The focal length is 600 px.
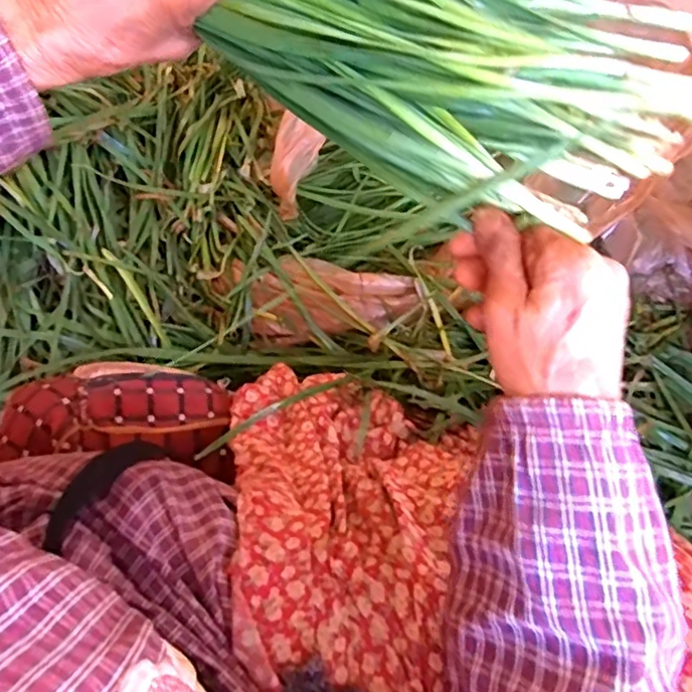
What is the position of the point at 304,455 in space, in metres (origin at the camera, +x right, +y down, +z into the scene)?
(-0.036, 0.082, 0.515)

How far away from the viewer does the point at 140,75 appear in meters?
0.762

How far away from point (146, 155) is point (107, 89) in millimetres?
93

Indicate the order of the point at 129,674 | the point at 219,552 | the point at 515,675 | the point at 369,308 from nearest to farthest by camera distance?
the point at 129,674, the point at 515,675, the point at 219,552, the point at 369,308

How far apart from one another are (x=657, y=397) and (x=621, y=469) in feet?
1.837

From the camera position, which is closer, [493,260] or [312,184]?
[493,260]

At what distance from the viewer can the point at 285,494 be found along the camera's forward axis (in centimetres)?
43.0

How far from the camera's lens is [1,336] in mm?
684

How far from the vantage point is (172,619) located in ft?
1.181

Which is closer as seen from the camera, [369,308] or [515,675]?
[515,675]

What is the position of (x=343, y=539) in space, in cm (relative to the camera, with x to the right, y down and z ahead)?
(-0.3, 11.1, 39.1)

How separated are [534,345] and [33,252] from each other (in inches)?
24.63

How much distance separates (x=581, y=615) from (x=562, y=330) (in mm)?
110

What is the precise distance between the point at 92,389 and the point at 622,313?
436 millimetres

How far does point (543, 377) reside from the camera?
0.885ft

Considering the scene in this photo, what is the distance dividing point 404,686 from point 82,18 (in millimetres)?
374

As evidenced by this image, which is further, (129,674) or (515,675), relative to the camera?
(515,675)

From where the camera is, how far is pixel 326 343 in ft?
2.426

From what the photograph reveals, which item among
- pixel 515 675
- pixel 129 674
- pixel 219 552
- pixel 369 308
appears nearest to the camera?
pixel 129 674

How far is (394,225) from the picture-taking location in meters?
0.752

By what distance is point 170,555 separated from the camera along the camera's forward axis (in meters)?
0.390

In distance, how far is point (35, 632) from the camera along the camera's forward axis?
241 mm

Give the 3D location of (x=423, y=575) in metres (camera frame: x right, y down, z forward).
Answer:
(0.041, 0.121, 0.362)
